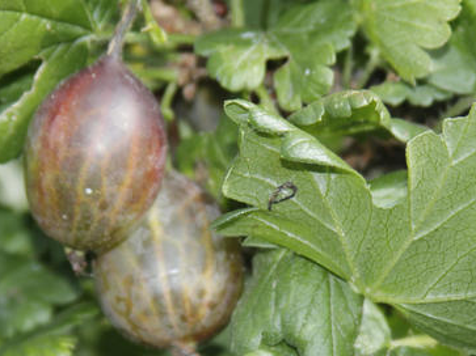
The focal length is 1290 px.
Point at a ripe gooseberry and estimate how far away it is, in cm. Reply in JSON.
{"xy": [96, 156], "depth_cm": 14.8}
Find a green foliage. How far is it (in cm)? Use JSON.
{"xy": [392, 231], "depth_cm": 14.6}
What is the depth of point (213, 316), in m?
0.16
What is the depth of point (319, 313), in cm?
14.9
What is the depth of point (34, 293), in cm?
19.3
